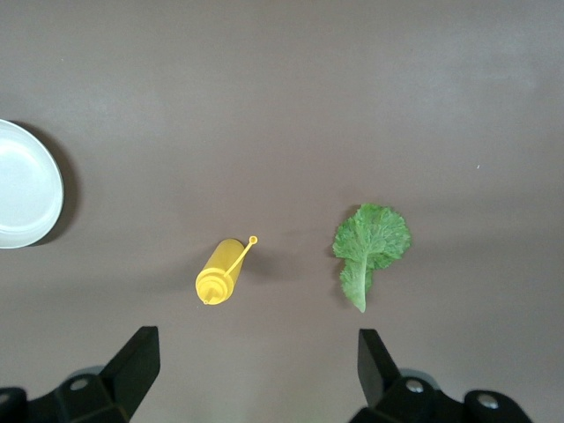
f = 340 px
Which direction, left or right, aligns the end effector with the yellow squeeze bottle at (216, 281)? Left.
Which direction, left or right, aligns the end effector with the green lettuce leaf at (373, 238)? Right.
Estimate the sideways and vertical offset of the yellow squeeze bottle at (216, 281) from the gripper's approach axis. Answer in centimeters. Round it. 7 cm left; 5 cm down.
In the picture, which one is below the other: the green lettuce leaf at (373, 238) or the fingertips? The fingertips.
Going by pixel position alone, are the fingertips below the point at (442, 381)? No.
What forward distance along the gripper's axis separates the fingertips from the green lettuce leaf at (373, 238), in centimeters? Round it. 37 cm.
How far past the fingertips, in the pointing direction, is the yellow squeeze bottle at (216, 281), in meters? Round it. 0.25 m.
